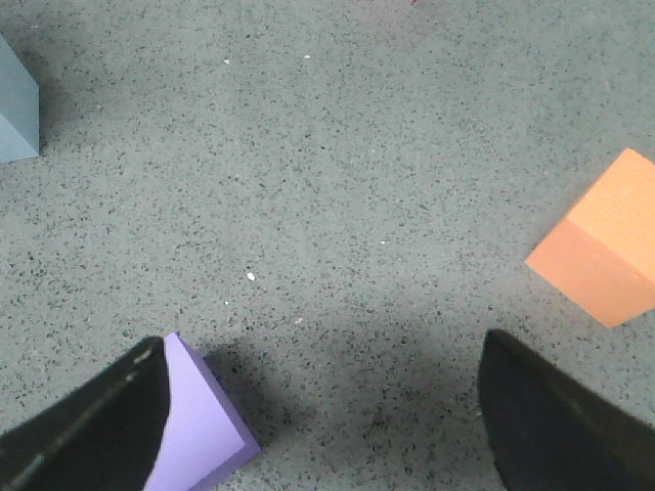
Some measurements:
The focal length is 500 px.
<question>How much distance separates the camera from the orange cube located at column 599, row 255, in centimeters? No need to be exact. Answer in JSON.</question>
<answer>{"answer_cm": 26}</answer>
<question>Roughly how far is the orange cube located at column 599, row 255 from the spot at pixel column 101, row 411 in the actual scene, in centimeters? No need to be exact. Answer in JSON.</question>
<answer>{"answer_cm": 25}</answer>
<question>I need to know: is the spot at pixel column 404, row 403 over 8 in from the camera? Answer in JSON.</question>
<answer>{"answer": true}</answer>
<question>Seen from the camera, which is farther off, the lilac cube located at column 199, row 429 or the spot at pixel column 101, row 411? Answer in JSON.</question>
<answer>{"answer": "lilac cube located at column 199, row 429"}</answer>
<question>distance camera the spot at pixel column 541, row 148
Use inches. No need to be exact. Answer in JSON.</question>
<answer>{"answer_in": 14}</answer>
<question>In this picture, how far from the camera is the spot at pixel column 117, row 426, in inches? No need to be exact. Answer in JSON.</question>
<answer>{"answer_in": 3}</answer>
